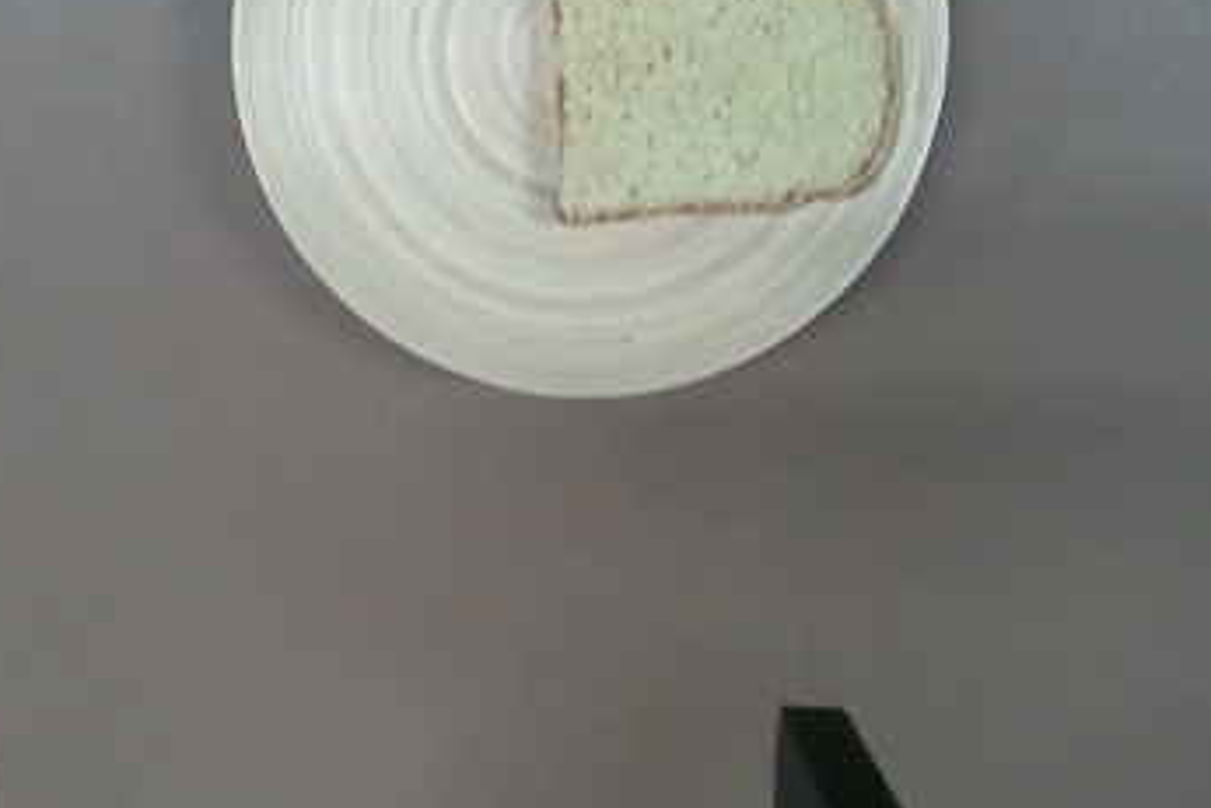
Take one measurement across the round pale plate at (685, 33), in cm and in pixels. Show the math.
Physical size ≈ 30.0 cm
Edge pixels: (232, 33), (946, 33)
Apparent size = 946 - 232 = 714 px
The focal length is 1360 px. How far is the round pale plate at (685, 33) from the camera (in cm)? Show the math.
Distance = focal length × physical size / apparent size = 1360 × 30.0 / 714 = 57.1 cm
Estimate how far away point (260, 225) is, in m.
0.632
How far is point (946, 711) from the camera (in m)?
0.656
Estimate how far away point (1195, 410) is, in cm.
62.9
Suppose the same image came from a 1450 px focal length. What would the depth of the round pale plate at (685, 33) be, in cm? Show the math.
Distance = focal length × physical size / apparent size = 1450 × 30.0 / 714 = 60.9 cm
